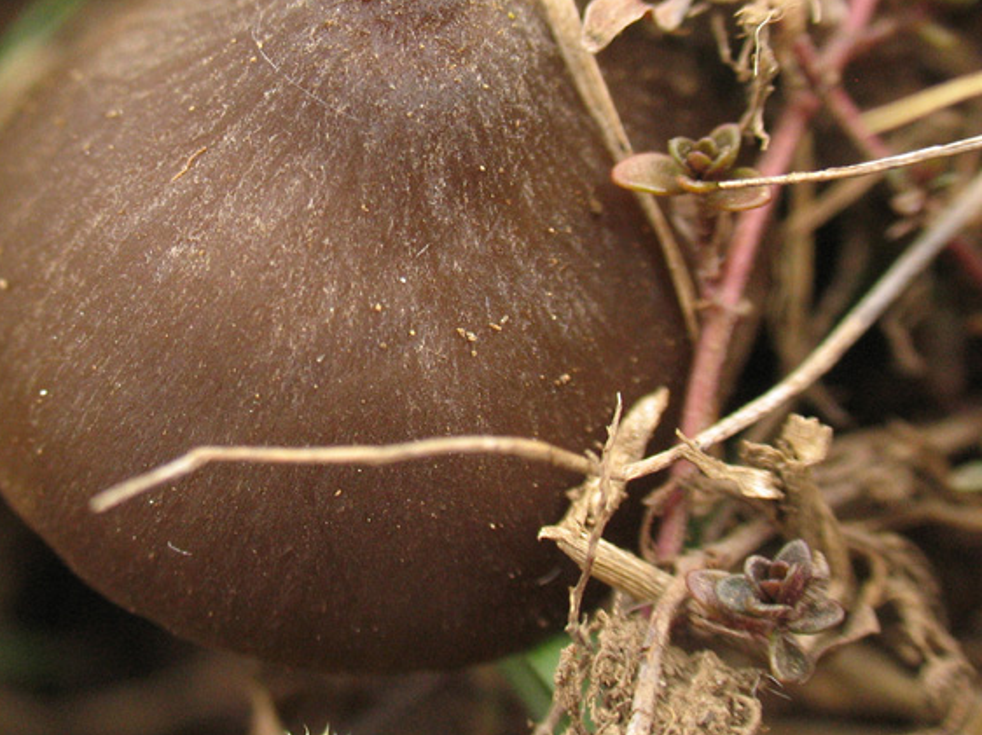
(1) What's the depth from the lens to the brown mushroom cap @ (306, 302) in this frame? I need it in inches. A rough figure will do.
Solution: ~3 in.
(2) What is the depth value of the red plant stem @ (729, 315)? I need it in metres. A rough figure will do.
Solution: ~0.08 m.
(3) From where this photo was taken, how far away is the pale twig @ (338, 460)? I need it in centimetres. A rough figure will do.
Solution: ~8 cm.
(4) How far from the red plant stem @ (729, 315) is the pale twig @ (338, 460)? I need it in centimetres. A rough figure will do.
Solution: ~2 cm.
